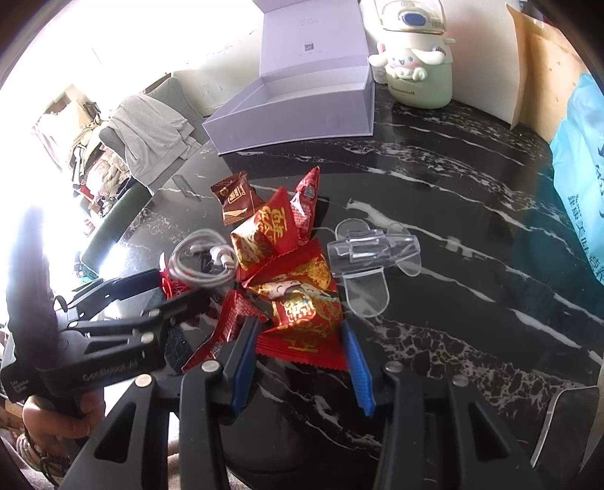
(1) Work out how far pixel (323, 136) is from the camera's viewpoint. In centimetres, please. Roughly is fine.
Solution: 25 centimetres, roughly.
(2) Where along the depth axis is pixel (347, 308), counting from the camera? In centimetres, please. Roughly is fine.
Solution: I'd say 14 centimetres.
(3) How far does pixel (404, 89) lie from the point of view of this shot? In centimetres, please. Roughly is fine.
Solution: Roughly 22 centimetres from the viewpoint.
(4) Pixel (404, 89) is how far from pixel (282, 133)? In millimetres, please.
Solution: 174 millimetres or so.
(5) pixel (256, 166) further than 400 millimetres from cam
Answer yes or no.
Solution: no
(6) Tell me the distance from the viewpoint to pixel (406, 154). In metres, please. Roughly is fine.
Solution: About 0.20 metres from the camera.
